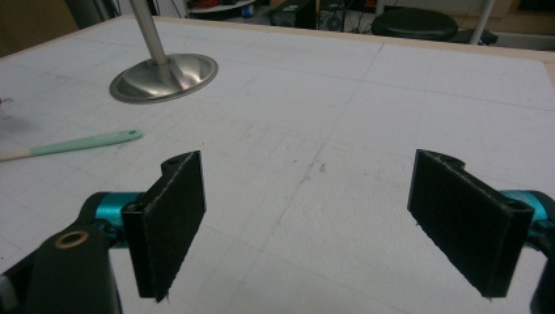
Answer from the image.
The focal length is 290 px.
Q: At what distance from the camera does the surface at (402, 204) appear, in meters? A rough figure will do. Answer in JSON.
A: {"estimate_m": 0.21}
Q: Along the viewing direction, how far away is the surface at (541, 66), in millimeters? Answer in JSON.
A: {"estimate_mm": 345}
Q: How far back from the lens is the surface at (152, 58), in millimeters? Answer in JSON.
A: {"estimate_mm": 379}
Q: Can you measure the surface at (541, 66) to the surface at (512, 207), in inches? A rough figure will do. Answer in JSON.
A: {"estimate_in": 16}
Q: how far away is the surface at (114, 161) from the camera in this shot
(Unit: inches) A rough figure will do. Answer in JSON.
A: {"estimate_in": 10}
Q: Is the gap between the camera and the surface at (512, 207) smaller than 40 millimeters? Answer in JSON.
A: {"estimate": false}
